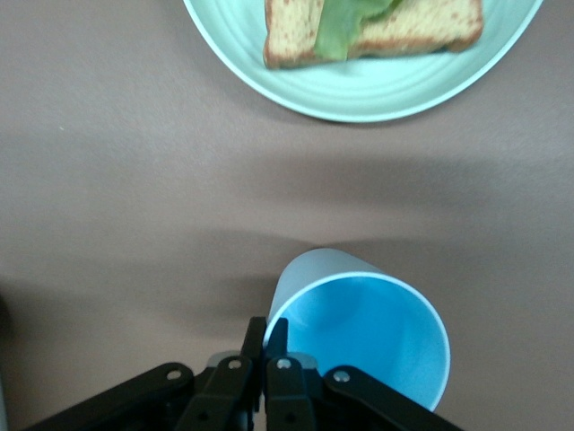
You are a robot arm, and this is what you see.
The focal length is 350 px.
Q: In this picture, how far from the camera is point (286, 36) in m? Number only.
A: 0.181
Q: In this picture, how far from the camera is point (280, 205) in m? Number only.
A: 0.223
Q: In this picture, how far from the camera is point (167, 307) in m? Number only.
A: 0.238
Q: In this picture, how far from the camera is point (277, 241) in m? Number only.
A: 0.227
